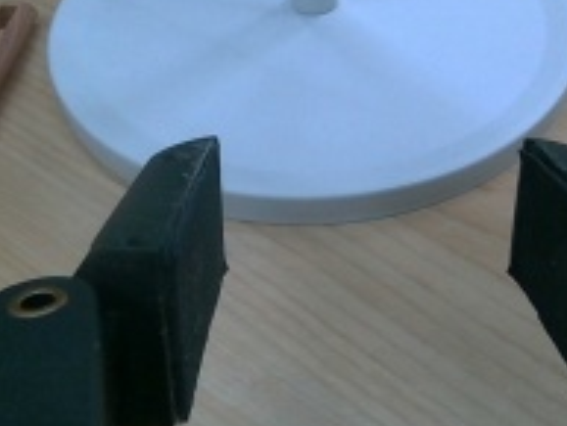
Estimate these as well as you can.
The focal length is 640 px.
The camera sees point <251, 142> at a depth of 20.5cm.
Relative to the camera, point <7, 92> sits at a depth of 24.7cm.
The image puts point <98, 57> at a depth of 23.8cm.
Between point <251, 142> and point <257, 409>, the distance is 8.4cm.
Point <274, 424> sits 15.8cm from the camera.
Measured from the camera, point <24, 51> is 26.2cm away.
